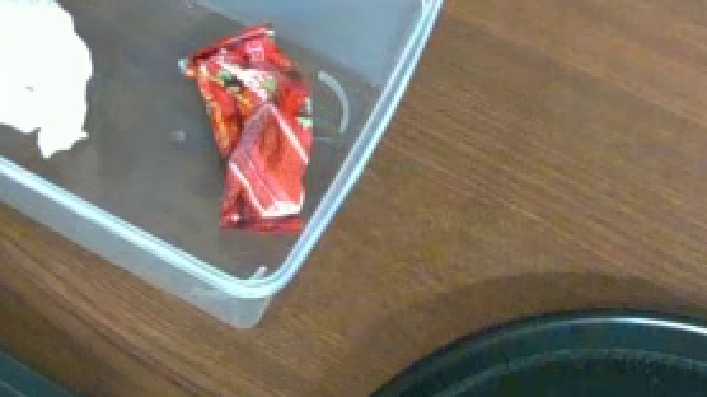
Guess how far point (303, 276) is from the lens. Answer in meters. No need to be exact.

0.42 m.

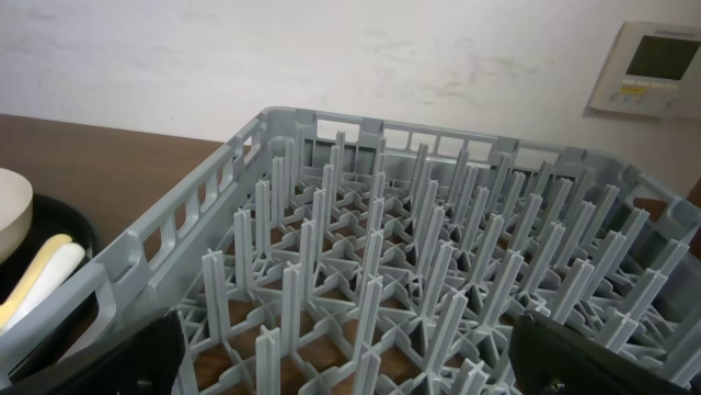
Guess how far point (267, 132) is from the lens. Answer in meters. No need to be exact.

0.48 m.

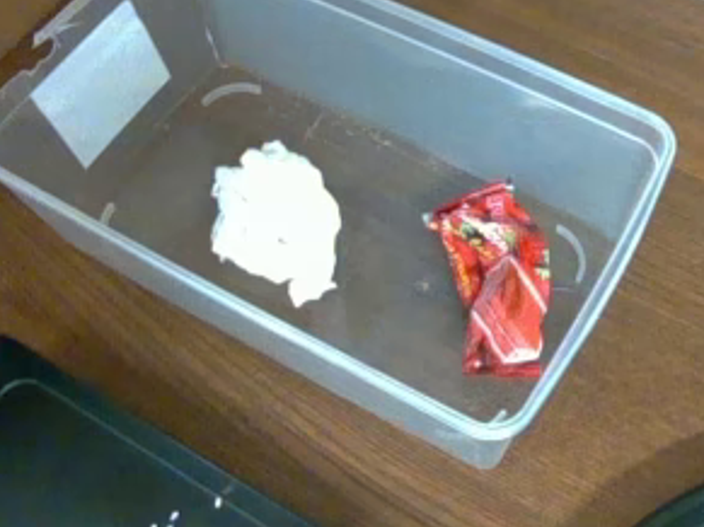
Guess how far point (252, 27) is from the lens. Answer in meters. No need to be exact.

0.51 m.

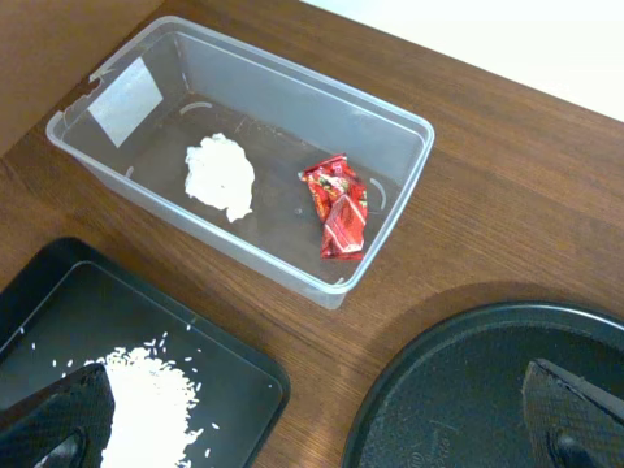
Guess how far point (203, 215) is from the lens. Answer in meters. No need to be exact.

0.45 m.

